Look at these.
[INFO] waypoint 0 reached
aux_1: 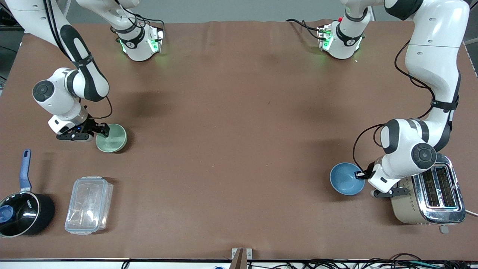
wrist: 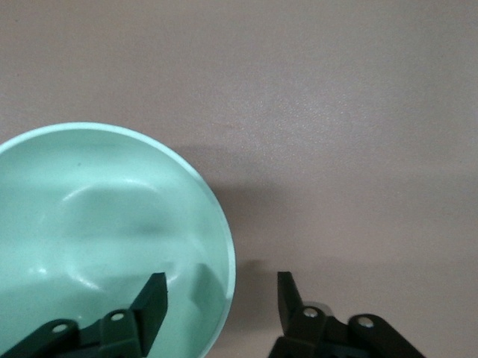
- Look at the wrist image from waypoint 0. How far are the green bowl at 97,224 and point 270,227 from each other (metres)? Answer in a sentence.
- The vector from the green bowl at 97,224 to point 270,227 has a length of 0.107 m.
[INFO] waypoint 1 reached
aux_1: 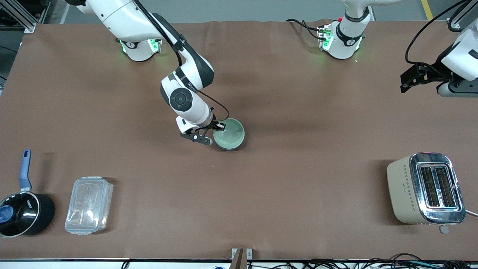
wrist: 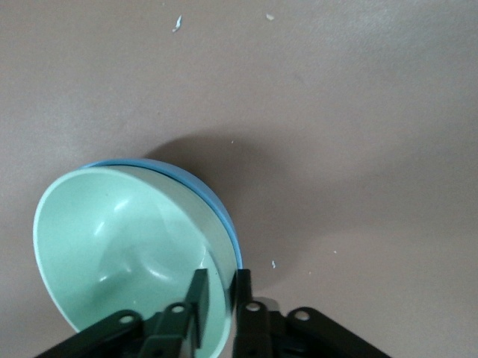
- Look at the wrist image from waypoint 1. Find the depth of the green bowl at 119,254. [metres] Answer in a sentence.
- The green bowl at 119,254 lies at roughly 0.214 m from the camera.
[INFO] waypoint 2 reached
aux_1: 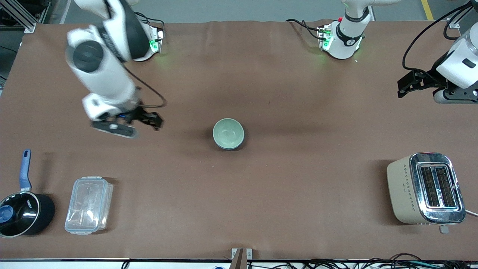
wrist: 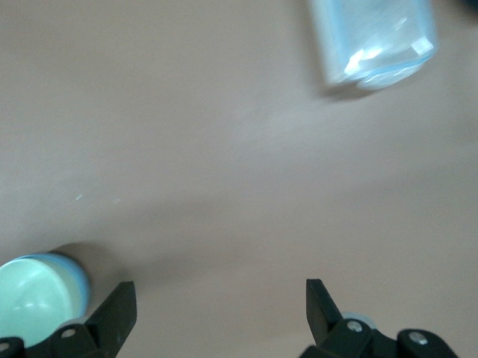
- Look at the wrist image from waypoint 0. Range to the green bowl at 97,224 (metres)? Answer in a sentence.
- The estimated depth of the green bowl at 97,224 from the camera is 0.174 m.
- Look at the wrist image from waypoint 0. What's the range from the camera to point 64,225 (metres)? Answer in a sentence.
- Along the camera's viewing axis, point 64,225 is 0.171 m out.
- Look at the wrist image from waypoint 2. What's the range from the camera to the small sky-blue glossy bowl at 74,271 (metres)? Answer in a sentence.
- The small sky-blue glossy bowl at 74,271 has a depth from the camera of 0.419 m.
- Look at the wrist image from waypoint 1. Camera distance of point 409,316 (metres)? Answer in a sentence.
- Looking through the camera, point 409,316 is about 0.224 m away.
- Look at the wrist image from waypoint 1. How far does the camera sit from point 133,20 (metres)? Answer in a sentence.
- The distance from the camera to point 133,20 is 0.188 m.
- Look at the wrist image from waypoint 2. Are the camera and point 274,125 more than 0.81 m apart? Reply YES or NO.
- NO.
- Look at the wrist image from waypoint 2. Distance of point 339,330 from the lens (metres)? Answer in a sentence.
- Point 339,330 appears at a camera distance of 0.102 m.
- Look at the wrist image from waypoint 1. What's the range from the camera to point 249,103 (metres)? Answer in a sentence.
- The distance between the camera and point 249,103 comes out to 0.195 m.
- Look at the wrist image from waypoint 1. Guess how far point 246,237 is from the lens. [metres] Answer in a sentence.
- Along the camera's viewing axis, point 246,237 is 0.224 m out.
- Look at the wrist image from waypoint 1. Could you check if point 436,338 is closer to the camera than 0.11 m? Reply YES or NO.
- NO.
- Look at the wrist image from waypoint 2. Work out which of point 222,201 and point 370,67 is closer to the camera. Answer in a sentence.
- Of point 222,201 and point 370,67, the camera is closer to point 370,67.
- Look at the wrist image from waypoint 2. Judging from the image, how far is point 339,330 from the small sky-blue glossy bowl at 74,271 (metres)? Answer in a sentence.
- Going straight from point 339,330 to the small sky-blue glossy bowl at 74,271 covers 0.429 m.
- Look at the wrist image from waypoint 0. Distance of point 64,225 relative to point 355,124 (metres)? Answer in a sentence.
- The direct distance between point 355,124 and point 64,225 works out to 0.188 m.
